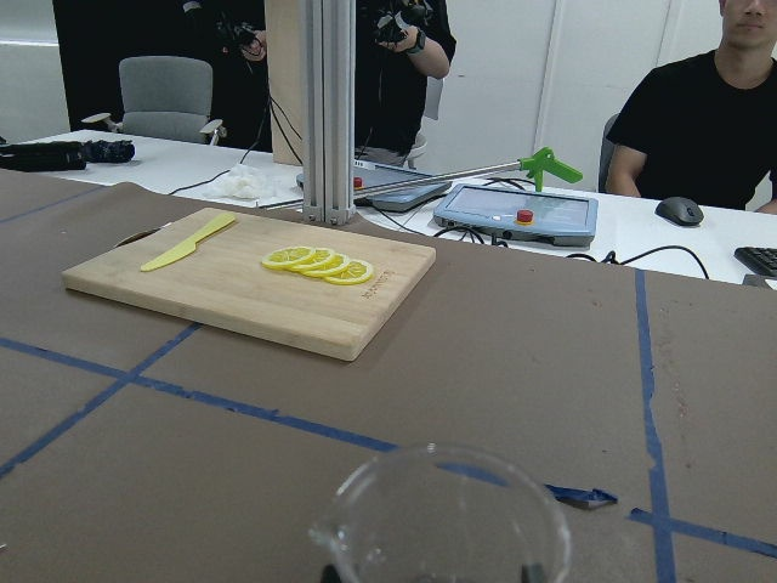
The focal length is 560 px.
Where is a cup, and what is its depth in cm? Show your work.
Pixel: (435, 513)
Opposite edges: (324, 513), (561, 513)
Apparent span = 561 − 324 = 237 px
Physical span ≈ 14.4 cm
Distance from the camera = focal length × physical span / apparent span = 560 × 14.4 / 237 = 34.0 cm
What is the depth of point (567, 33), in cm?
227.1
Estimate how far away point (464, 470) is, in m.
0.37
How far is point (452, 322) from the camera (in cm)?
54.8
